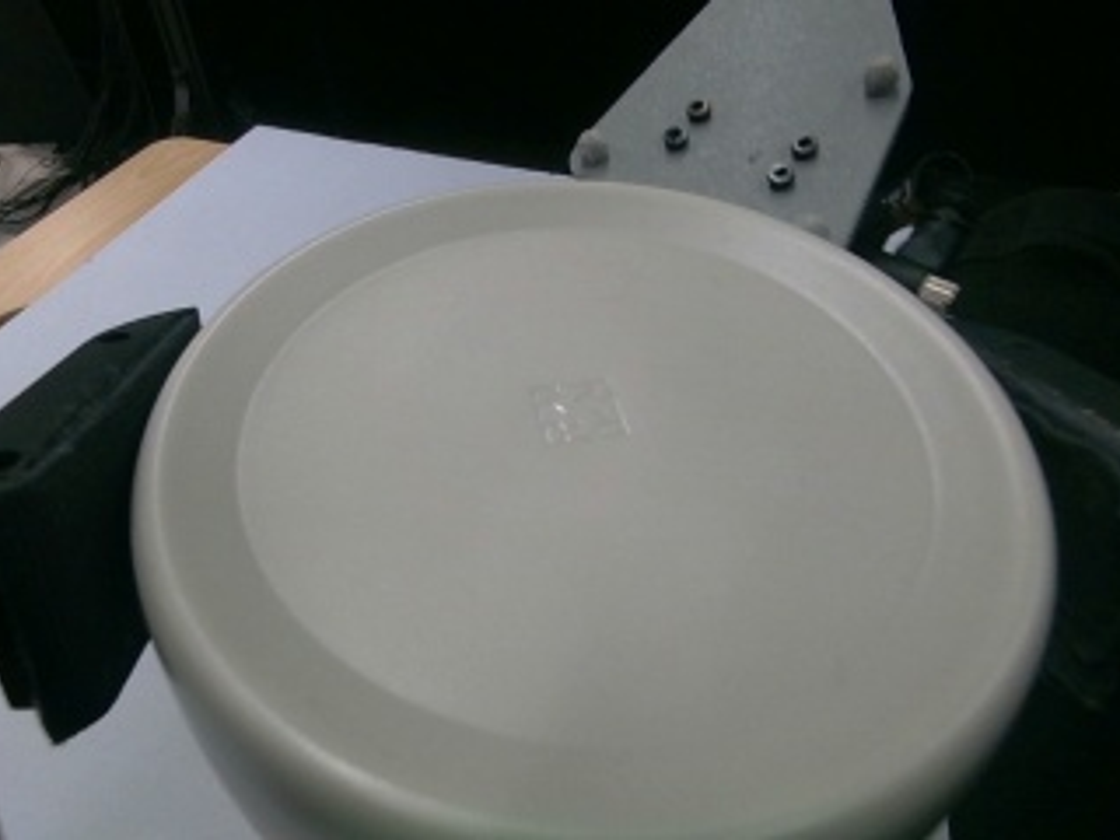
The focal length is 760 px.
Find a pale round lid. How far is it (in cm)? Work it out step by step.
Pixel: (589, 509)
Opposite edges: (138, 510), (1048, 510)
Apparent span = 1048 − 138 = 910 px
Real span ≈ 8.3 cm
Distance from the camera = focal length × real span ÷ apparent span = 760 × 8.3 ÷ 910 = 6.9 cm
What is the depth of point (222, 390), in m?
0.08
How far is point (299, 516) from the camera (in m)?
0.07
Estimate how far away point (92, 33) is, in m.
1.48
